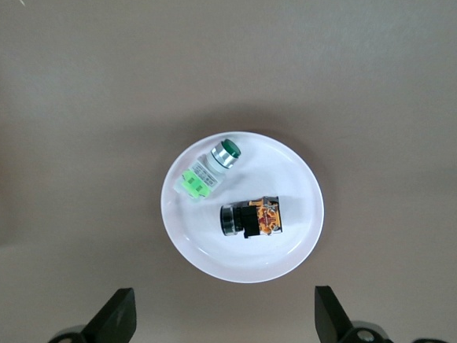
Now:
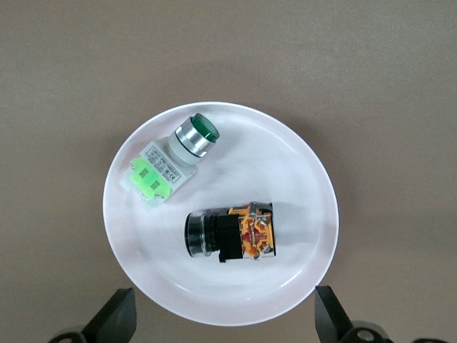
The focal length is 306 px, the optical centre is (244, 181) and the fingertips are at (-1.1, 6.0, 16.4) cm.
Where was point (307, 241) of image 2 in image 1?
[303, 222]
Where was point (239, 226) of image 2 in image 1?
[256, 213]
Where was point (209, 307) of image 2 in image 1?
[236, 270]
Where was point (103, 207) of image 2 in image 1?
[161, 203]
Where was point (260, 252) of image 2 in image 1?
[272, 230]
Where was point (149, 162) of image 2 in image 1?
[195, 173]
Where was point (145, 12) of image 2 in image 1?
[185, 70]
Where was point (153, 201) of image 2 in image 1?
[197, 198]
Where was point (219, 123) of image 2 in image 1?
[240, 144]
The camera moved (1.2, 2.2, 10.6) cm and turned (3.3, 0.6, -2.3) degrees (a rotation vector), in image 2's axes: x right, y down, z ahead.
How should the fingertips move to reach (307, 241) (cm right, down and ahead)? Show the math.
Same point in image 1: (303, 222)
Lens distortion: small
Without the rotation = (303, 222) rotated by (-3.3, -0.6, 2.3) degrees = (298, 242)
Shift in x = 298 - 307 = -9 px, too small to triangulate
Estimated depth ≈ 24.0 cm
Right of the camera = (x - centre x) * depth / focal length = (307 - 244) * 24.0 / 306 = 4.9 cm
Down from the camera = (y - centre y) * depth / focal length = (241 - 181) * 24.0 / 306 = 4.7 cm
From the fingertips = (right, down, depth) - fingertips = (4.9, 4.7, 24.0) - (-1.1, 6.0, 16.4) = (6.0, -1.3, 7.6) cm
Would the fingertips close on that exact spot? no
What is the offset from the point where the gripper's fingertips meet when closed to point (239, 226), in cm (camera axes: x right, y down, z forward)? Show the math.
Same point in image 1: (256, 213)
Lens distortion: small, but the parallax is too slight for a reliable depth
Estimated depth ≈ 22.0 cm
Right of the camera = (x - centre x) * depth / focal length = (239 - 244) * 22.0 / 306 = -0.4 cm
Down from the camera = (y - centre y) * depth / focal length = (226 - 181) * 22.0 / 306 = 3.2 cm
From the fingertips = (right, down, depth) - fingertips = (-0.4, 3.2, 22.0) - (-1.1, 6.0, 16.4) = (0.7, -2.8, 5.6) cm
Would the fingertips close on that exact spot? no
